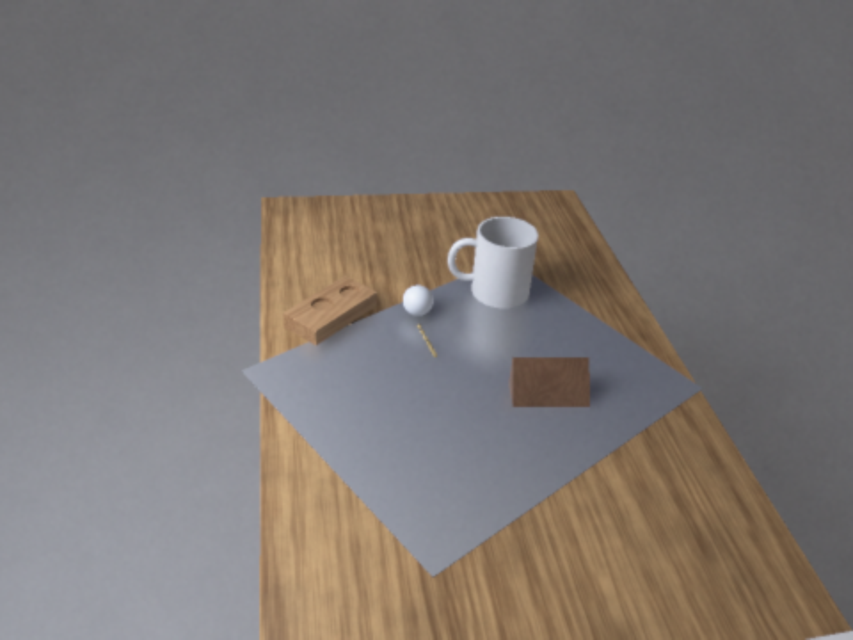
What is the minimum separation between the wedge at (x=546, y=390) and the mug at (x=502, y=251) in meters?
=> 0.151
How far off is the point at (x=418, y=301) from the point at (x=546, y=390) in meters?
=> 0.210
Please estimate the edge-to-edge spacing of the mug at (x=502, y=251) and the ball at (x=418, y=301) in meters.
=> 0.049
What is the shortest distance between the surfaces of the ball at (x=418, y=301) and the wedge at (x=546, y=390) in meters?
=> 0.154
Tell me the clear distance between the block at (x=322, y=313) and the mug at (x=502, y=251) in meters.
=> 0.104
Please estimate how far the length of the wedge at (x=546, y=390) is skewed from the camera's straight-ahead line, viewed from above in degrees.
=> 86
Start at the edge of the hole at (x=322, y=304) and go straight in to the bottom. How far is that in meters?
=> 0.006
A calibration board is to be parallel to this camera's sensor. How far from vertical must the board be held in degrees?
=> 38
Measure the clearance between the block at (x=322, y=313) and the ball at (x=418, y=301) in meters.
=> 0.036
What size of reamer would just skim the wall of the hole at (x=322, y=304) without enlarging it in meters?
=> 0.028
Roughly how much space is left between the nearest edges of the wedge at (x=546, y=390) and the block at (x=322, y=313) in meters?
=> 0.220
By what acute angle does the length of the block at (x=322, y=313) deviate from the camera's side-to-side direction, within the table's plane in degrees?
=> 51
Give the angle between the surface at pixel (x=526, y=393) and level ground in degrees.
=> 45
